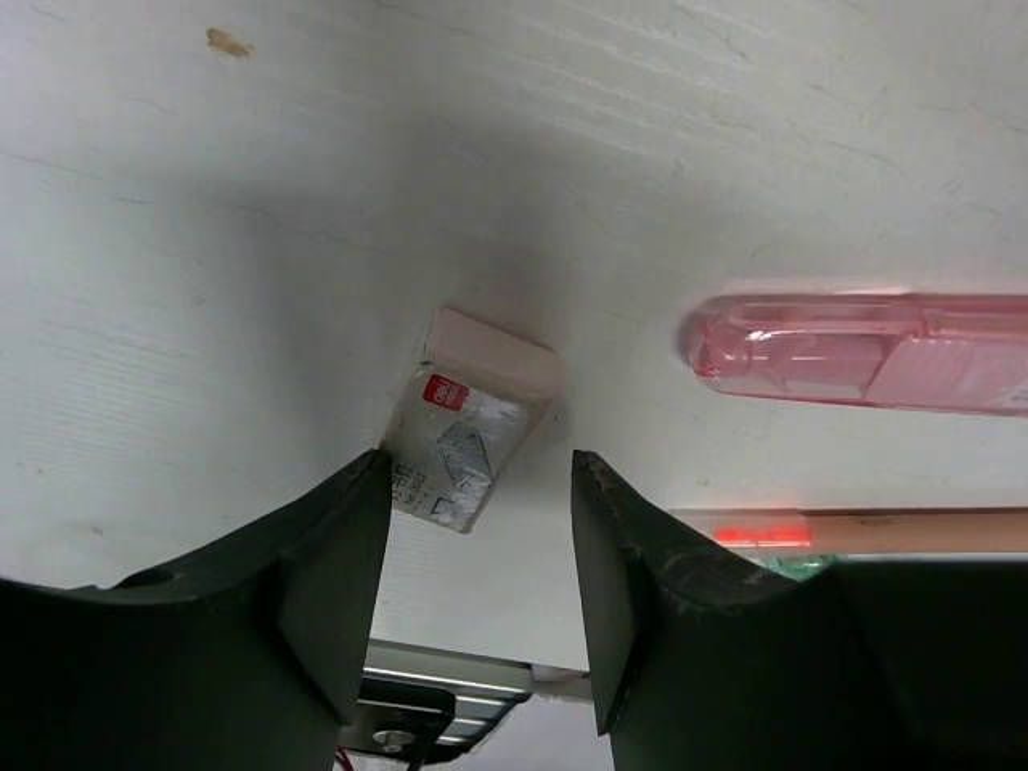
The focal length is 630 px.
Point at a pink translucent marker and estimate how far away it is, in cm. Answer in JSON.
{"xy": [868, 352], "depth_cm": 12.7}
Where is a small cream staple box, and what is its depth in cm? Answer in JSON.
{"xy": [465, 421], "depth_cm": 13.5}
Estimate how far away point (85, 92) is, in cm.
10.4
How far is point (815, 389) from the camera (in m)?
0.135
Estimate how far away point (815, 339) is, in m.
0.126
